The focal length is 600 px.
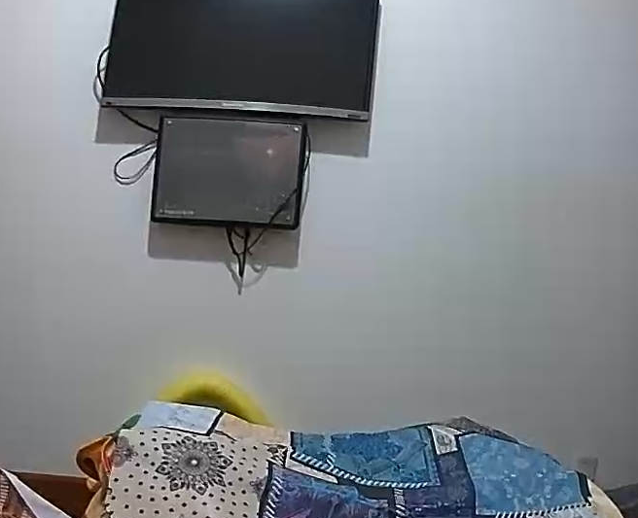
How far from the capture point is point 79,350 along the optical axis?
5.260ft

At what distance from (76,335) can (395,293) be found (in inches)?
36.29

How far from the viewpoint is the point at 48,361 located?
5.227ft

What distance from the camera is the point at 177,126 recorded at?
1542 millimetres

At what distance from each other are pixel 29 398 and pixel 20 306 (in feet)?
0.895

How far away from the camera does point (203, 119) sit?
1.548m

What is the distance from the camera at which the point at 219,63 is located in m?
1.549

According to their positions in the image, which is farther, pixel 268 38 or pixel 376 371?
pixel 376 371

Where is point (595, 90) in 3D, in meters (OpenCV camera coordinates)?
(0.872, -0.576, 1.741)

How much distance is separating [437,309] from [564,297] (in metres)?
0.422

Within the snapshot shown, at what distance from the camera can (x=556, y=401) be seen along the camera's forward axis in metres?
1.767

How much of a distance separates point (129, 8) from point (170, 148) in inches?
17.28

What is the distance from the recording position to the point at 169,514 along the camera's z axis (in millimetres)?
711

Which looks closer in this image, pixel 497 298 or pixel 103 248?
pixel 103 248

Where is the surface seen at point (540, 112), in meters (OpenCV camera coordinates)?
(0.666, -0.473, 1.722)

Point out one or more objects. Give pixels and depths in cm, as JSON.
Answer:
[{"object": "TV", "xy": [242, 41], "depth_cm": 155.3}]

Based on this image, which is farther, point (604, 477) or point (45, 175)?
point (604, 477)

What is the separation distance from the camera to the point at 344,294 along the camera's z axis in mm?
1679
